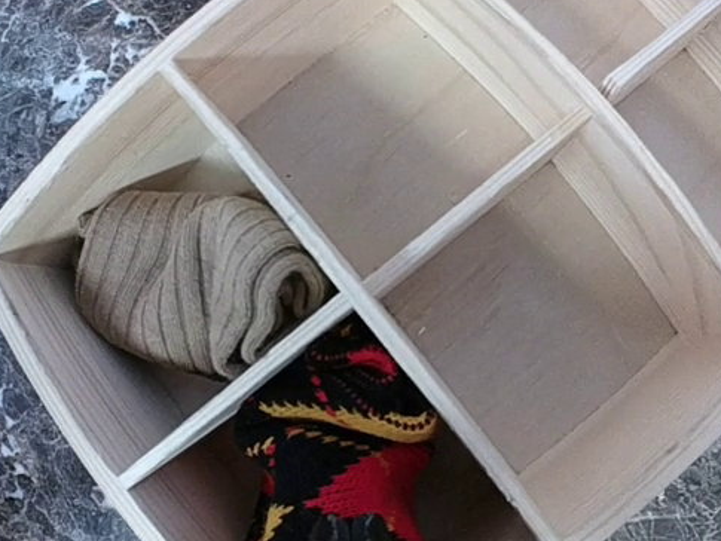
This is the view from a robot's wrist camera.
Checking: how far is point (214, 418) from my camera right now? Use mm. 106 millimeters
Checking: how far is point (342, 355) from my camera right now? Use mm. 109 millimeters
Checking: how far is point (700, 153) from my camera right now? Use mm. 148 millimeters
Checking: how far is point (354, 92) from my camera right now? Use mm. 160 millimeters
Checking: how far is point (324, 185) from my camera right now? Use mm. 159 millimeters
